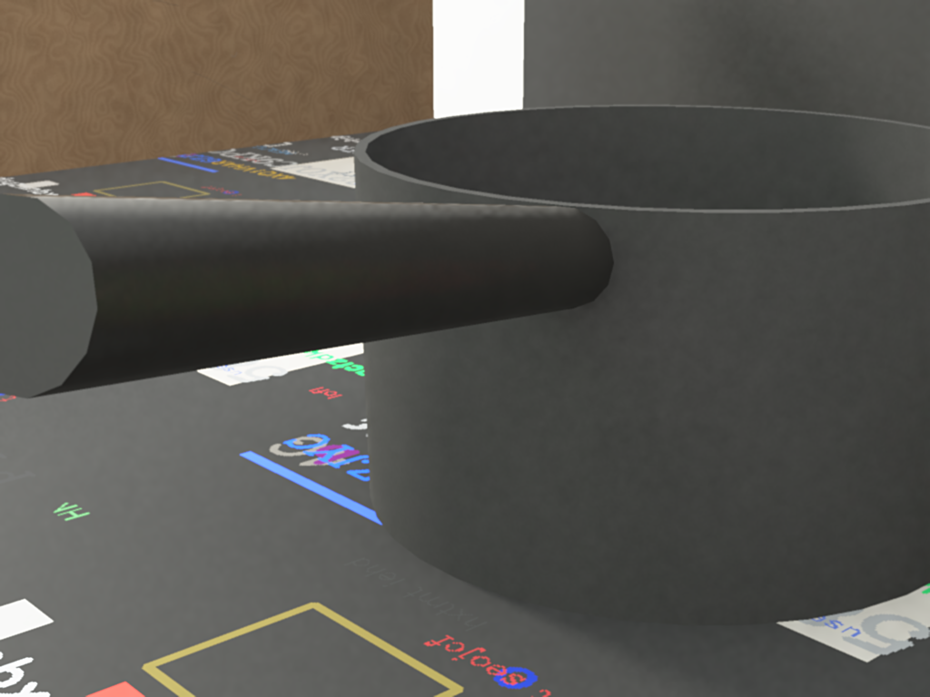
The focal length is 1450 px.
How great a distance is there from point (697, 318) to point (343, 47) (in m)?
0.750

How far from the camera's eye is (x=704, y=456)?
1.030ft

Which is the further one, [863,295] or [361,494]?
[361,494]

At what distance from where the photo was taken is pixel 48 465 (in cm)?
42.1

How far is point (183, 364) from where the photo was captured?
0.173 metres

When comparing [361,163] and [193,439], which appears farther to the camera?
[193,439]

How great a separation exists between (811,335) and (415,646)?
4.28 inches

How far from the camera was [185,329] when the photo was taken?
167 mm

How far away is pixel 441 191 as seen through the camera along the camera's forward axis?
12.68 inches

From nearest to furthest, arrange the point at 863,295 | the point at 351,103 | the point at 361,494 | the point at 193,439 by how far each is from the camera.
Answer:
1. the point at 863,295
2. the point at 361,494
3. the point at 193,439
4. the point at 351,103

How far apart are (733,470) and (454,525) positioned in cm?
7.0

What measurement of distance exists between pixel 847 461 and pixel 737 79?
2.362 ft

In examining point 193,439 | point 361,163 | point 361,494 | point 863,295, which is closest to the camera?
point 863,295

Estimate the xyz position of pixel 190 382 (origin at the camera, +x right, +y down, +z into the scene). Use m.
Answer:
(-0.093, 0.012, 0.494)

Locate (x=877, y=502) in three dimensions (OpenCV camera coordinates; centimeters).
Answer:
(9.3, 3.5, 32.7)

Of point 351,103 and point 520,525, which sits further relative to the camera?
point 351,103

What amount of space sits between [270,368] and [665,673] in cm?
23.9

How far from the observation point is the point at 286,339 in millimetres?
192

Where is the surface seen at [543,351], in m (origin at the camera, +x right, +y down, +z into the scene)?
(0.017, 0.001, 0.317)

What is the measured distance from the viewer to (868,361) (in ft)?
1.028

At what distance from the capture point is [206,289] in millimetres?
169

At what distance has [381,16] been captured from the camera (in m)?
1.029

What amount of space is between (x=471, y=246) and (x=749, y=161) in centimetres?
23.7
